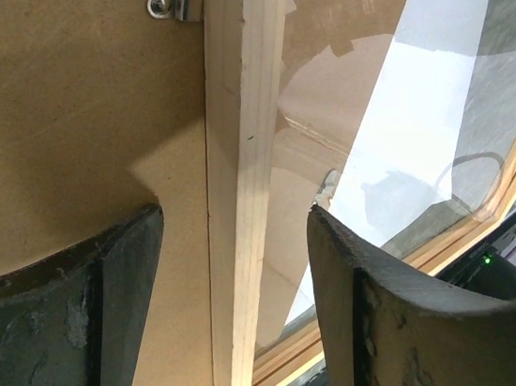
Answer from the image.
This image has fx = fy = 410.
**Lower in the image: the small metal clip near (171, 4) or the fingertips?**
the fingertips

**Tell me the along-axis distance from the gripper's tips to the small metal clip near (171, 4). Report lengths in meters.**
0.026 meters

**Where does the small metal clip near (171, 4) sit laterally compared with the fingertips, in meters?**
left by 0.016 meters

